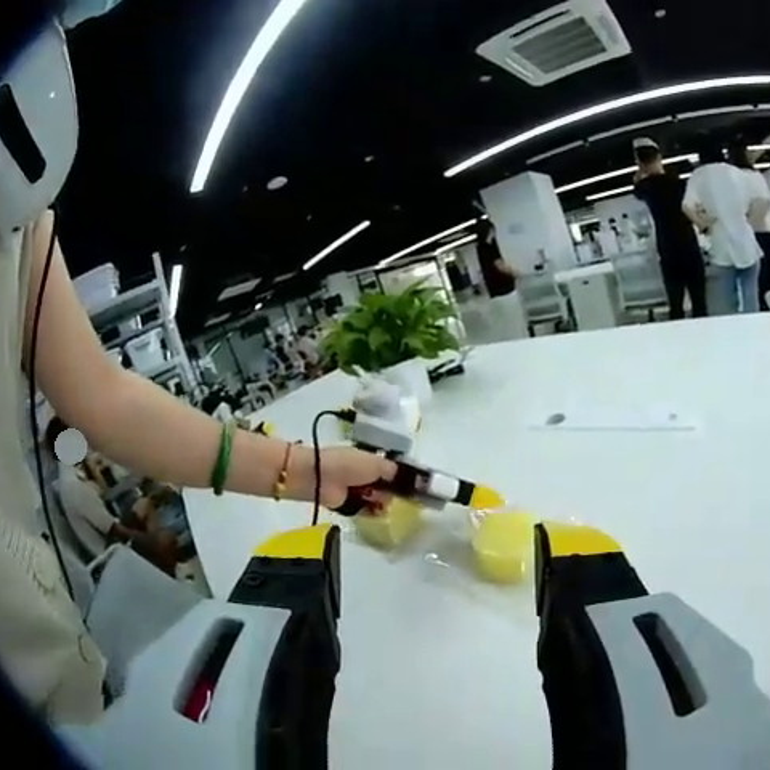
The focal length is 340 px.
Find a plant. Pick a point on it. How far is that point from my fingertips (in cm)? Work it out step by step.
Where the fingertips would meet: pixel (465, 516), depth: about 12.8 cm
Plant: pixel (390, 329), depth: about 83.1 cm
Forward = object depth - fingertip depth = 83.1 - 12.8 = 70.3 cm
Right of the fingertips: about -12.7 cm
Down from the fingertips: about -17.8 cm
Straight-line distance = sqrt(forward^2 + right^2 + down^2) = sqrt(70.3^2 + (-12.7)^2 + (-17.8)^2) = 73.6 cm
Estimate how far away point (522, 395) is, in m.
0.745
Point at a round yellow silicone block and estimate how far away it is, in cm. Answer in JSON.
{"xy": [504, 538], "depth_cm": 30.4}
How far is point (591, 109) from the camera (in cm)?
260.0
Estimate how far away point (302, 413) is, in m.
1.289
